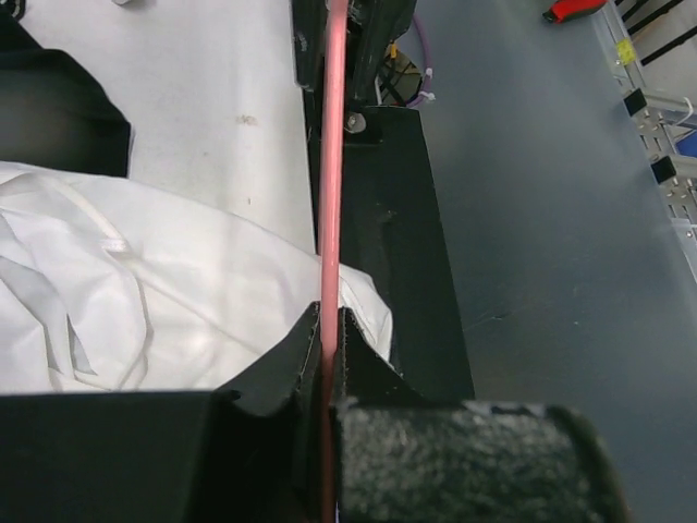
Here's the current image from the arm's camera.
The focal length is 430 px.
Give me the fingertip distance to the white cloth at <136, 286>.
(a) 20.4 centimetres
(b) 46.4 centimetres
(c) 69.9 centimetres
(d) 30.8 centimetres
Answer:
a
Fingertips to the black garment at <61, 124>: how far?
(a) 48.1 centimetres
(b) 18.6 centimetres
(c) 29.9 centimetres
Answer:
c
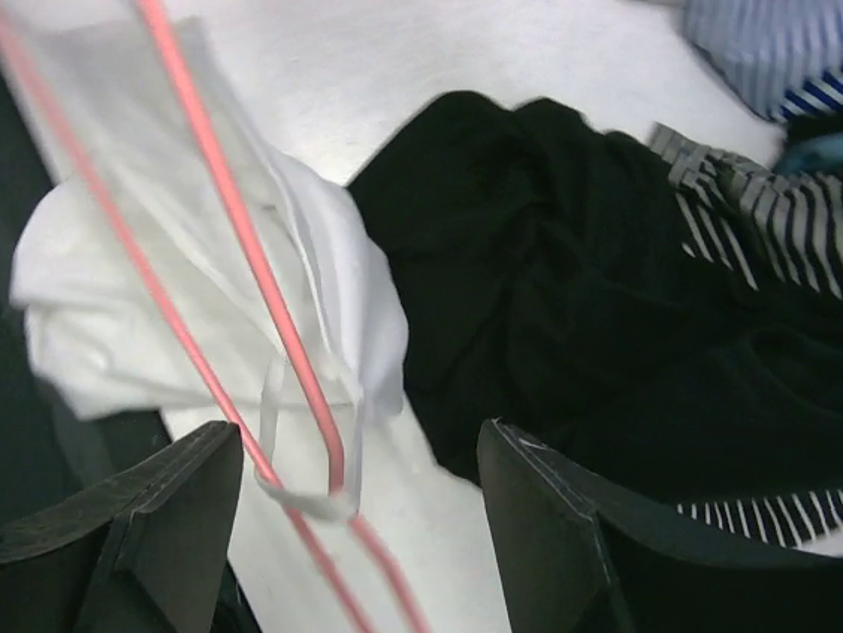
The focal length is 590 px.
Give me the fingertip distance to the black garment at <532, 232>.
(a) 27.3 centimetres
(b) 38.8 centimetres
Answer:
a
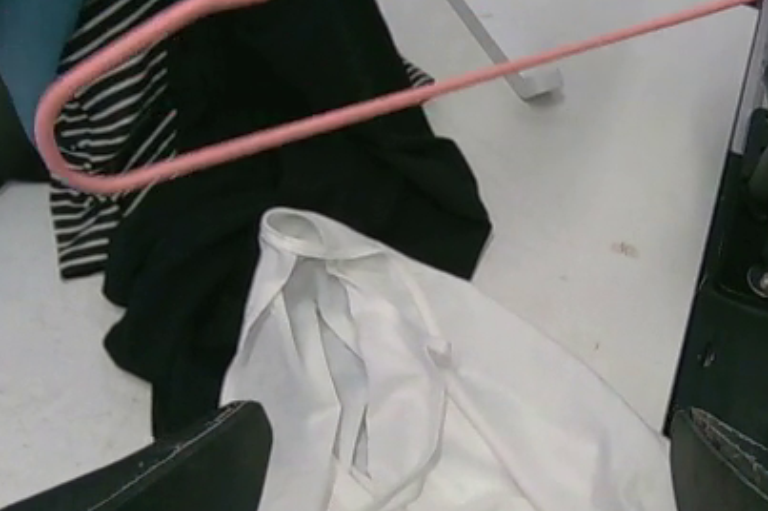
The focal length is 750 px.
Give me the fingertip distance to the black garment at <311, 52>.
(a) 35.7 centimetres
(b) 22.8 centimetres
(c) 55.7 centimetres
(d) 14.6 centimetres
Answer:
a
